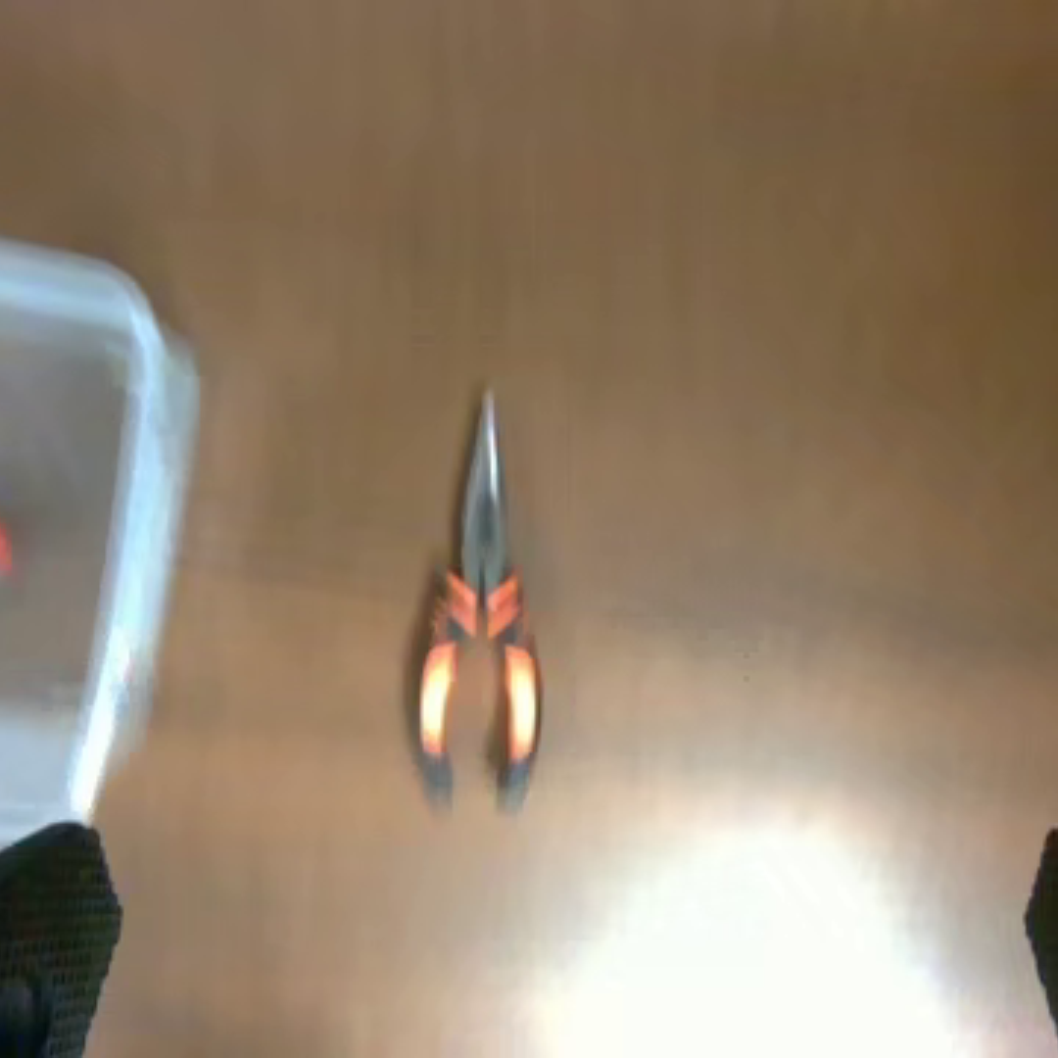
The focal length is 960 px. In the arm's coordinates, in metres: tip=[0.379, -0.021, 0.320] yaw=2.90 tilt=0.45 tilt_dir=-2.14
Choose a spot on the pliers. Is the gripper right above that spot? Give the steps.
Pliers: at (480, 601)
Going straight down, the gripper lands at: (459, 603)
Offset right in the image ~ 0.009 m
Offset up in the image ~ 0.001 m
Image right, in the arm's axes = (cos(yaw), sin(yaw)) = (cos(2.90), sin(2.90)) = (-0.971, 0.239)
Image up, in the arm's axes = (-sin(yaw), cos(yaw)) = (-0.239, -0.971)
Move = offset right * image right + offset up * image up = 0.009 * (-0.971, 0.239) + 0.001 * (-0.239, -0.971) = (-0.009, 0.001) m
Goal = tip + move = (0.379, -0.021) + (-0.009, 0.001) = (0.370, -0.020) m
Length of the move = sqrt((-0.009)**2 + 0.001**2) = 0.009 m
Lined up (within 0.02 m)? 0.009 < 0.02, so yes
